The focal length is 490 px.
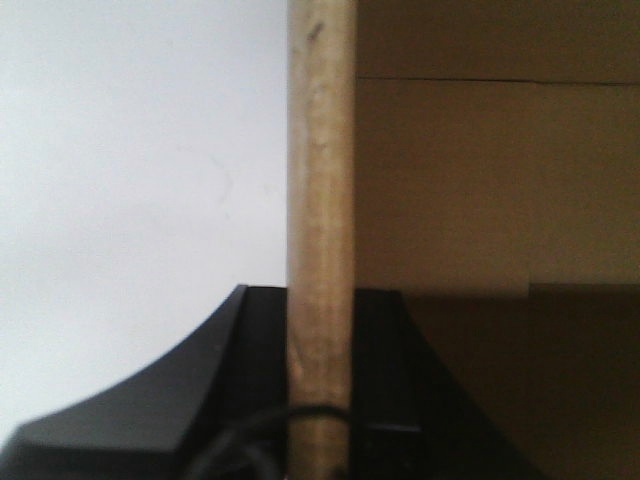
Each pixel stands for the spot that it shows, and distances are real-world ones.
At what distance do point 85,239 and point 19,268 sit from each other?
5.1cm

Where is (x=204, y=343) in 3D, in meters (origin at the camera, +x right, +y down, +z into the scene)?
(-0.018, 0.022, 0.087)

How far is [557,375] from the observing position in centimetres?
31.5

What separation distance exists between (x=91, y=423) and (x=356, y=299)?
0.06m

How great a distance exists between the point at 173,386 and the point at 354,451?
2.9cm

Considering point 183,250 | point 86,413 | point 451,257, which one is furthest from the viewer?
point 183,250

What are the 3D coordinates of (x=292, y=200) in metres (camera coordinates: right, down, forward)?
(-0.003, -0.003, 0.083)

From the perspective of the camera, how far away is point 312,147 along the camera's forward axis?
0.08 meters

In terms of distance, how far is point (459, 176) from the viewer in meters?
0.34

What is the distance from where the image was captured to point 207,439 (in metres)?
0.07

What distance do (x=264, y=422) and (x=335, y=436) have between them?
0.01m

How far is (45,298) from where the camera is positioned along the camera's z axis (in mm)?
368

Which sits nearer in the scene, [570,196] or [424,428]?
[424,428]

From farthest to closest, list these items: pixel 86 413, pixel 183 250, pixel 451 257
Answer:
pixel 183 250 → pixel 451 257 → pixel 86 413

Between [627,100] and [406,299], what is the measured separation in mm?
212

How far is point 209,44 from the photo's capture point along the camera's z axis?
389 millimetres

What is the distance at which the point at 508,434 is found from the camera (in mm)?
305

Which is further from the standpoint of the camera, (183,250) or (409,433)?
(183,250)

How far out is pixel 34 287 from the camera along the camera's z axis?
1.203ft

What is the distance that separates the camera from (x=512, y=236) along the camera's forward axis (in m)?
0.34

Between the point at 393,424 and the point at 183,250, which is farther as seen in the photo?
the point at 183,250

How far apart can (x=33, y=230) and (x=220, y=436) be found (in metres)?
0.35

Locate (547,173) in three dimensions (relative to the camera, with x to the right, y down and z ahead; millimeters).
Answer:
(166, -30, 344)
